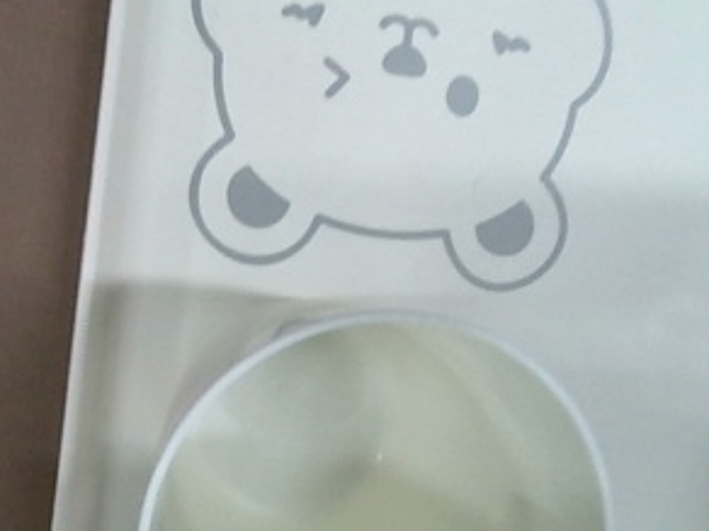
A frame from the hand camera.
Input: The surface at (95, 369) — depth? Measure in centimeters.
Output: ~21.2 centimeters.
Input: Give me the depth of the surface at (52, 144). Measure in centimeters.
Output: ~21.1 centimeters.
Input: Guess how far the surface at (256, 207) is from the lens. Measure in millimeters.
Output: ~220 millimeters.
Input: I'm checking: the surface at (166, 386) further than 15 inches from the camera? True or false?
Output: False.
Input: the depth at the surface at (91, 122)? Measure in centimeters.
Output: ~21.2 centimeters.
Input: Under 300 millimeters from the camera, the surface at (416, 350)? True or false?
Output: True.
